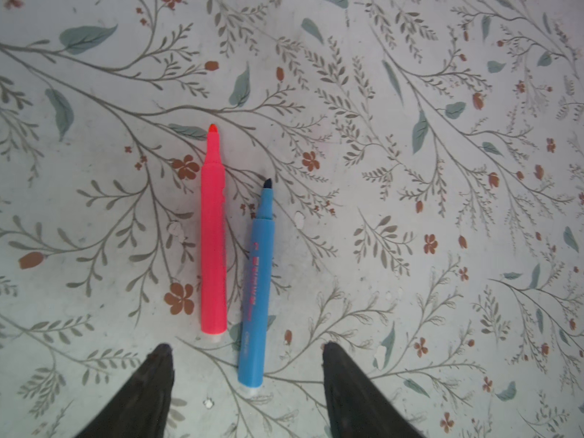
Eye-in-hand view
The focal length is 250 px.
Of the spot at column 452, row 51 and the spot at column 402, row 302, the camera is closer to the spot at column 402, row 302.
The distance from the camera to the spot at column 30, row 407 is 0.10 m.
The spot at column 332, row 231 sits 0.19 m from the camera.
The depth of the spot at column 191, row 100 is 0.15 m.
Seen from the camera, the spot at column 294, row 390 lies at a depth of 0.17 m.
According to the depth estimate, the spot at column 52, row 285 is 0.11 m from the camera.
